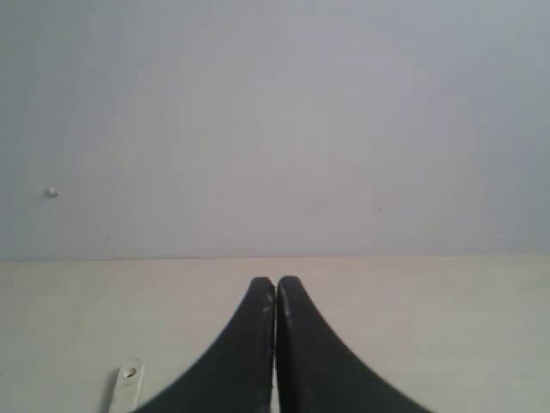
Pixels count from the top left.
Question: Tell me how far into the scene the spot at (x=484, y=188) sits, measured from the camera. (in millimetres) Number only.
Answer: 646

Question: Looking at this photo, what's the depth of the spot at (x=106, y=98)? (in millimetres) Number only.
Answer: 652

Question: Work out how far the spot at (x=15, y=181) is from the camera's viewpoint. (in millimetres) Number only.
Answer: 708

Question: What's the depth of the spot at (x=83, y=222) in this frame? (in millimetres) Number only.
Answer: 721

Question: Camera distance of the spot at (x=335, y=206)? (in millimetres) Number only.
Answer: 674

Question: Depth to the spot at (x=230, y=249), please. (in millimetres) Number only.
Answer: 713

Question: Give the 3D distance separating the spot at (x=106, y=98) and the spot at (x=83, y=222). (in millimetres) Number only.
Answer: 216

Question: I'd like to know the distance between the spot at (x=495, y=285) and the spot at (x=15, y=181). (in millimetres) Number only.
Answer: 760

